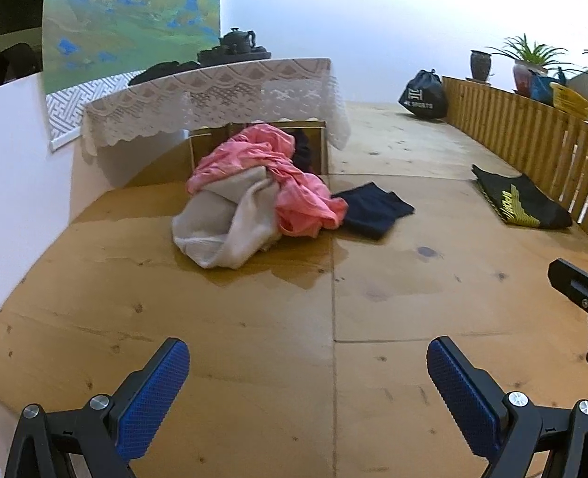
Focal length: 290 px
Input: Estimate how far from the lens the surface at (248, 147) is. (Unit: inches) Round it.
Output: About 18 inches
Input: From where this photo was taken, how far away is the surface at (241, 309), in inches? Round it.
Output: About 14 inches
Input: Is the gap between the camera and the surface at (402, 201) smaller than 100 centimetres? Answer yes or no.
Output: Yes
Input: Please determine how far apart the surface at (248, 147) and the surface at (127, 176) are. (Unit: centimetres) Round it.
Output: About 67 centimetres
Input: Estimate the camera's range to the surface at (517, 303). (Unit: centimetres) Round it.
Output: About 32 centimetres
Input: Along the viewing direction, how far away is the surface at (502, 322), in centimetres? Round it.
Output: About 30 centimetres
